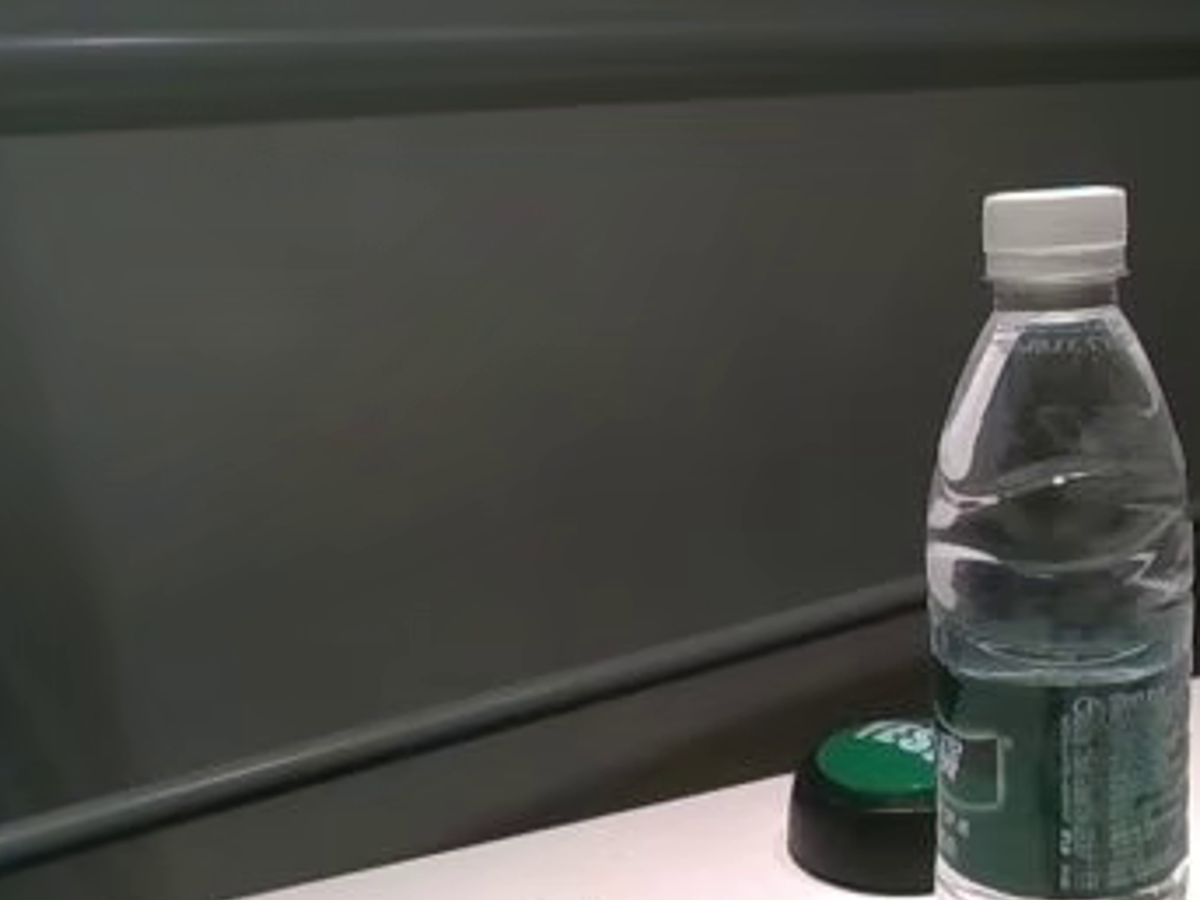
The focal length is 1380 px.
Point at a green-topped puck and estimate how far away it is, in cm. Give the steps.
Position in the image: (858, 817)
Opposite edges: (860, 726), (860, 887)
Span in the image = 887 - 726 = 161 px
Real span ~ 5.8 cm
Depth = focal length * real span / span in the image = 1380 * 5.8 / 161 = 49.7 cm
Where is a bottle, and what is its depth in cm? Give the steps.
Position in the image: (1061, 485)
Opposite edges: (935, 663), (1187, 663)
Span in the image = 1187 - 935 = 252 px
Real span ~ 5.7 cm
Depth = focal length * real span / span in the image = 1380 * 5.7 / 252 = 31.2 cm
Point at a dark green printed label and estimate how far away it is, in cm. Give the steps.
Position in the image: (1061, 779)
Opposite edges: (939, 782), (1184, 782)
Span in the image = 1184 - 939 = 245 px
Real span ~ 5.6 cm
Depth = focal length * real span / span in the image = 1380 * 5.6 / 245 = 31.5 cm
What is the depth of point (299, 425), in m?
0.879
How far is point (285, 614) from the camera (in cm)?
89.9
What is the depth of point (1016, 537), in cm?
29.9
